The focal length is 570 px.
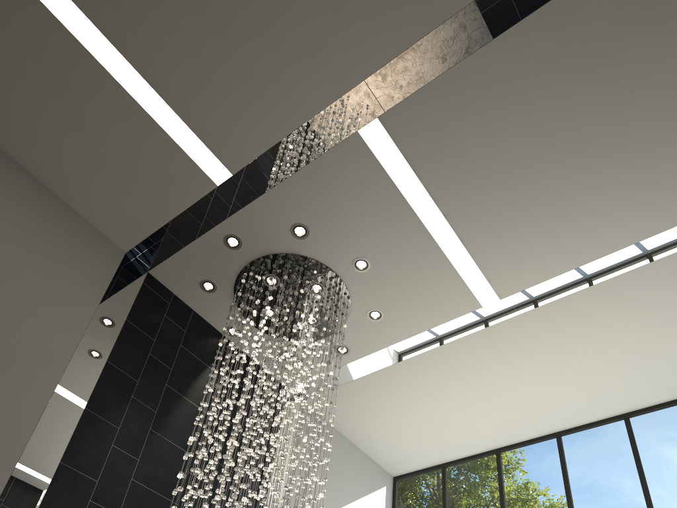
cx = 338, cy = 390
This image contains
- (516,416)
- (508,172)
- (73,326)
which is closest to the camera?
(508,172)

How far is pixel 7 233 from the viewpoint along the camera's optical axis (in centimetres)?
498

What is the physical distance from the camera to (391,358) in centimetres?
691

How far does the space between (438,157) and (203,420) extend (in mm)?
3514

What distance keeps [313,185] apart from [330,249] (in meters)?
0.72

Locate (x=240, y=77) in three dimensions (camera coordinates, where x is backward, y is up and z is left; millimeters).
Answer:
(-4497, 2470, 769)

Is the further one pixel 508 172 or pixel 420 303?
pixel 420 303

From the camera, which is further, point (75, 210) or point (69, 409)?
point (75, 210)

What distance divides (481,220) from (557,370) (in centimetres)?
238

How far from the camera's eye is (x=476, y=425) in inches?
307

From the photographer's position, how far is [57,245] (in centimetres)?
535

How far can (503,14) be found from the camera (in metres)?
3.99

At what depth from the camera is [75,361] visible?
512 cm

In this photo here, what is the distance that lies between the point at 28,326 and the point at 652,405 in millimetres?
6984

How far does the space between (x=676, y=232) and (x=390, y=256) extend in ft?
8.56

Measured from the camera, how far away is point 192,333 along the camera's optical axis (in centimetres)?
644

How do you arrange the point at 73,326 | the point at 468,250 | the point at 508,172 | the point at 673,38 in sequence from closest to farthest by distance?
the point at 673,38 < the point at 508,172 < the point at 73,326 < the point at 468,250

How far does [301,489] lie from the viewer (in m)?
7.13

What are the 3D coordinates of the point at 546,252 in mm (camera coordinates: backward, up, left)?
(-5499, 1337, -2006)

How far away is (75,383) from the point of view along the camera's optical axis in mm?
5049

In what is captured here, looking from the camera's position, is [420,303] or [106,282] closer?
[106,282]

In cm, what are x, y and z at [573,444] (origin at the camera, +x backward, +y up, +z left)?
(-753, -70, -310)

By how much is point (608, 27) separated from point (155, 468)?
5.12 m
